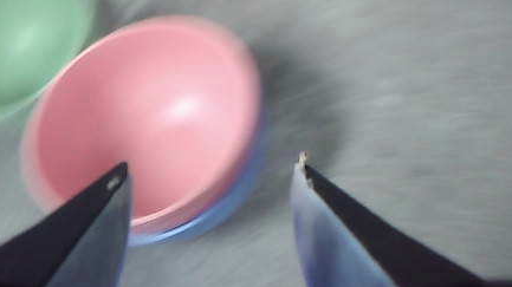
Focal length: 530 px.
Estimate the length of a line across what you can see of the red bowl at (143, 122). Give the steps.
Actual size ≈ 14.9 cm
Edge pixels: (52, 80), (259, 172)
Apparent size = sqrt((259 - 52)^2 + (172 - 80)^2) = 227 px
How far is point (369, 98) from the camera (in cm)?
38.2
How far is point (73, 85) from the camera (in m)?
0.362
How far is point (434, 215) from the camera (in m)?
0.328
